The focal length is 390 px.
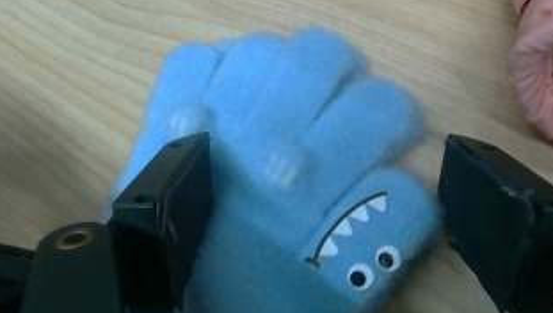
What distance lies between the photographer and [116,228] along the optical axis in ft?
0.217

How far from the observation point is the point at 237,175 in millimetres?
92

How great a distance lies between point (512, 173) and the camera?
7.3cm

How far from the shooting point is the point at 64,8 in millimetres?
164

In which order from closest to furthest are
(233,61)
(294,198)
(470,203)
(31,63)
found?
(470,203)
(294,198)
(233,61)
(31,63)

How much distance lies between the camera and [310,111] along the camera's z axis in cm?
11.1

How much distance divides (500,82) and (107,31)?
14.4cm

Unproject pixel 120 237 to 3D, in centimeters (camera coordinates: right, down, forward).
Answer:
(-2.6, 1.4, 6.6)

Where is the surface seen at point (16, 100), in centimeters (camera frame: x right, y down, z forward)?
(-9.9, -2.1, 14.9)

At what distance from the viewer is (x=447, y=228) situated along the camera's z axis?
97 millimetres

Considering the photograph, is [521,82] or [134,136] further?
[134,136]

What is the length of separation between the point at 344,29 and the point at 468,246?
8.4cm

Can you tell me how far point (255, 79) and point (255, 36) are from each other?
0.018 meters

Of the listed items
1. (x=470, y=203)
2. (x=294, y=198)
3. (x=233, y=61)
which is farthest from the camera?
(x=233, y=61)

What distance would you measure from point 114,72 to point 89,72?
11 millimetres

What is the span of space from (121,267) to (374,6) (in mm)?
117

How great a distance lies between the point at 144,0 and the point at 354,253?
129 millimetres

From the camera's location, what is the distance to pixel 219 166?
95mm

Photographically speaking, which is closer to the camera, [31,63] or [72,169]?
[72,169]

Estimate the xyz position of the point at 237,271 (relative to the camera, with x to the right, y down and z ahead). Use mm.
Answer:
(-9, 26, 88)

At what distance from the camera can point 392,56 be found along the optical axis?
0.413 feet

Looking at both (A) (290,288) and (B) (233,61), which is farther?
(B) (233,61)

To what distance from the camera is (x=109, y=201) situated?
0.126 meters
